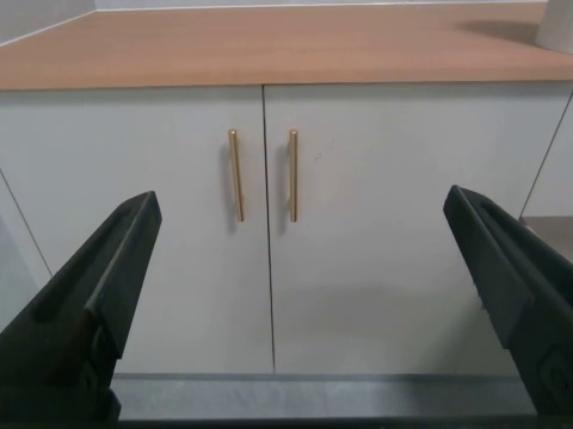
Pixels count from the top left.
The cabinet doors seen at (x=260, y=227) to pixel (x=31, y=114), how far? Measure in centimeters. Number only.
33.9
Pixel (x=76, y=154) to pixel (x=188, y=45), how far? Measure in centimeters. Number only.
22.3
Pixel (x=221, y=304) to pixel (x=421, y=405), how far? Measure in centimeters. Number only.
53.0
